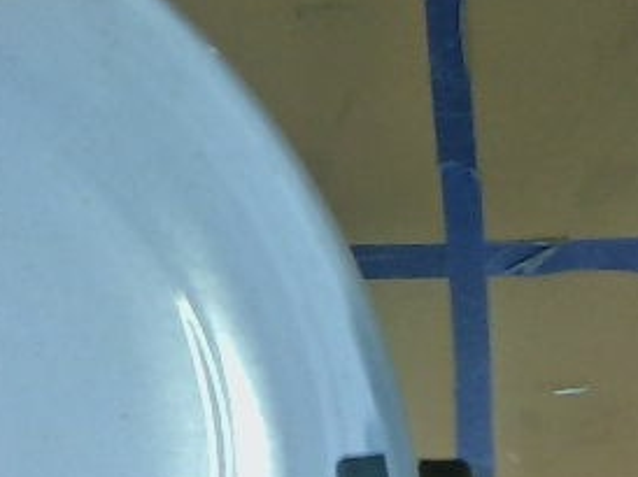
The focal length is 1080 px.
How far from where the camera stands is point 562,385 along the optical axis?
289 millimetres

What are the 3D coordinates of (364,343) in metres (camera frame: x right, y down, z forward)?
(0.006, 0.013, 0.141)

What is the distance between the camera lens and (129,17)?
15.8 cm

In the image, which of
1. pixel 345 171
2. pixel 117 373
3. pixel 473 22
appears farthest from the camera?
pixel 345 171

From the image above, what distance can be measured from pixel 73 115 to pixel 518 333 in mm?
159

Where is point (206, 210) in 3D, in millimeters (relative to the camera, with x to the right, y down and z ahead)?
(-17, -4, 160)

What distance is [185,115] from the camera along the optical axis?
0.158 meters

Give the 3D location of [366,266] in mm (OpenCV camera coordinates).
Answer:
(13, 7, 291)

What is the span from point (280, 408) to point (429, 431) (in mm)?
147

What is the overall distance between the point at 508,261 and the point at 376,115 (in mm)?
52

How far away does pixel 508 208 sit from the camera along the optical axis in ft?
0.907

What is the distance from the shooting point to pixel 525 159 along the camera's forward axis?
271mm

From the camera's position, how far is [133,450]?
17.7cm

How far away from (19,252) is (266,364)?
0.045 m

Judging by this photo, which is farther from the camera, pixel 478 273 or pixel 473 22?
pixel 478 273

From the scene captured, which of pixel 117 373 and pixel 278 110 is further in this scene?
pixel 278 110

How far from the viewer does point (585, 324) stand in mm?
282

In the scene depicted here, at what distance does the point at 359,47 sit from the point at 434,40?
0.019 m

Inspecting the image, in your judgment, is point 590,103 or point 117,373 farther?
point 590,103

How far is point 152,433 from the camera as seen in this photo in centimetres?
17.5

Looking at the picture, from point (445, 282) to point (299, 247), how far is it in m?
0.139

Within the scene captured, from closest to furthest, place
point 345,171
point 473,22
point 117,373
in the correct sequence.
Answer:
1. point 117,373
2. point 473,22
3. point 345,171

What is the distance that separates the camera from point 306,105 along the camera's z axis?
0.277m
